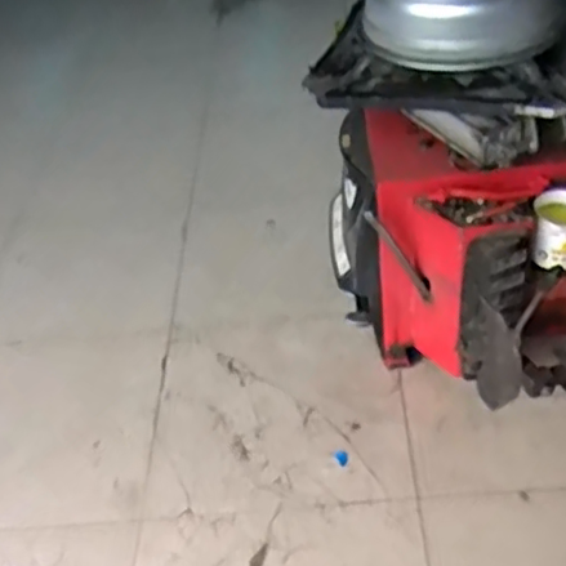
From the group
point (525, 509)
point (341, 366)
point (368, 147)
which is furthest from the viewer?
point (341, 366)

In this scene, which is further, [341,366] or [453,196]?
[341,366]

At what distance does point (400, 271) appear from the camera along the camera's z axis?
5.944ft

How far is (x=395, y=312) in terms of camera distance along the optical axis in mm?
1897

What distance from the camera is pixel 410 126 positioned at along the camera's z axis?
5.808 ft

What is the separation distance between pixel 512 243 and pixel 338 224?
0.56m

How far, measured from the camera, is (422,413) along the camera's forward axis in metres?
1.85

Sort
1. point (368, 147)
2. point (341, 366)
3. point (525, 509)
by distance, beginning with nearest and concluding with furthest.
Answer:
point (525, 509) < point (368, 147) < point (341, 366)

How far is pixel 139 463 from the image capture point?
183.1cm

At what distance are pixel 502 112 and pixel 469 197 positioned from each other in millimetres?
213

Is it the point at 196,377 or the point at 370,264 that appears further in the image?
the point at 196,377

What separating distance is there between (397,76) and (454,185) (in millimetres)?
246

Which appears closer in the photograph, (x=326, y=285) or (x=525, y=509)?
(x=525, y=509)

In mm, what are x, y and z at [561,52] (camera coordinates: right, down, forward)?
(539, -447, 1518)

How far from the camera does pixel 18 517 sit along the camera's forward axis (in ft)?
5.78

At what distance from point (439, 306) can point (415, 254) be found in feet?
0.43

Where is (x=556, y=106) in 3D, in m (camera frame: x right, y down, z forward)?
(0.493, -0.318, 1.413)

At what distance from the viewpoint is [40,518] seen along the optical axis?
5.722 ft

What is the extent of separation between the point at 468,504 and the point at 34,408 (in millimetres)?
1204

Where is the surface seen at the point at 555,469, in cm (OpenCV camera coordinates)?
(57.9, 39.8, 166.9)

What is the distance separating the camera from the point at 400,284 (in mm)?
1834

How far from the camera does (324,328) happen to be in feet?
6.79

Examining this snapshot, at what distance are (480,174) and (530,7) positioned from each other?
1.066 ft
